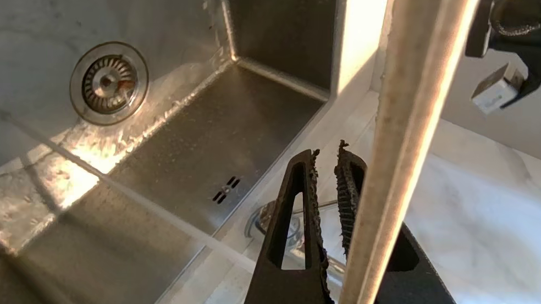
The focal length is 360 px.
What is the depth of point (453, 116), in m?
0.734
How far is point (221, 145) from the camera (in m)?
0.567
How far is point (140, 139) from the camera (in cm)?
55.4
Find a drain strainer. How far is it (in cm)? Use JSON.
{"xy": [109, 77], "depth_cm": 47.1}
